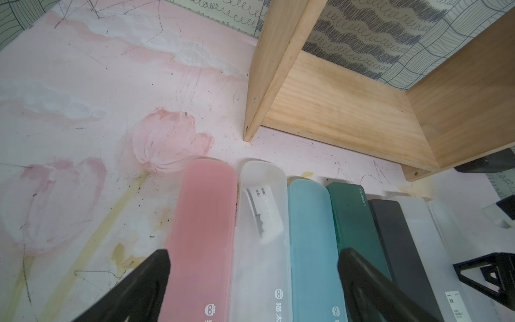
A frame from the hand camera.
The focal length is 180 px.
**Question:** What is the depth gap between the gripper fingertips and the dark green case located at (355, 226), along the approach direction only? Give it in mm. Reply in plain English.
**Answer:** I'd say 143 millimetres.

**Question:** How far past the fingertips, in the pointing direction, is the pink case located at (201, 238)? Give it in mm. Reply in plain English.
**Answer:** 89 millimetres in the pointing direction.

**Question:** Vertical misalignment, gripper frame, to the light blue case located at (319, 303): how much and which way? Give it in mm. Reply in plain English.
**Answer:** About 166 millimetres down.

**Question:** Is the pointing axis of your fingers within 50 millimetres of the pink case located at (201, 238)?
**Answer:** No

**Question:** how far till the fingertips are even with the light blue case located at (319, 303)
Give it in mm. Reply in plain English.
**Answer:** Close to 60 millimetres.

